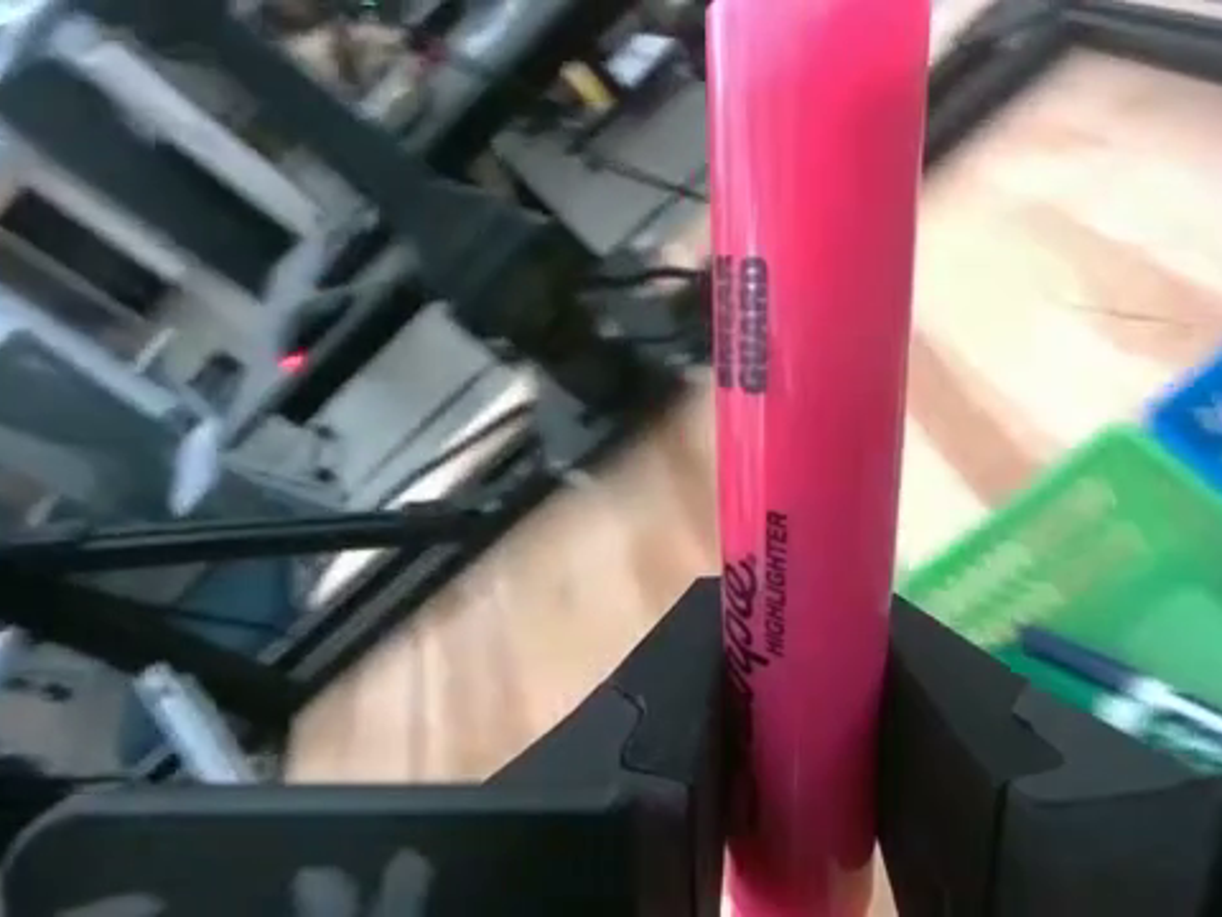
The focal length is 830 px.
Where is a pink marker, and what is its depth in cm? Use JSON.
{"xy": [815, 59], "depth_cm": 6.0}
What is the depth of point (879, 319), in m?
0.068
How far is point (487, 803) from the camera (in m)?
0.035
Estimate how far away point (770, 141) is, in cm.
6.3
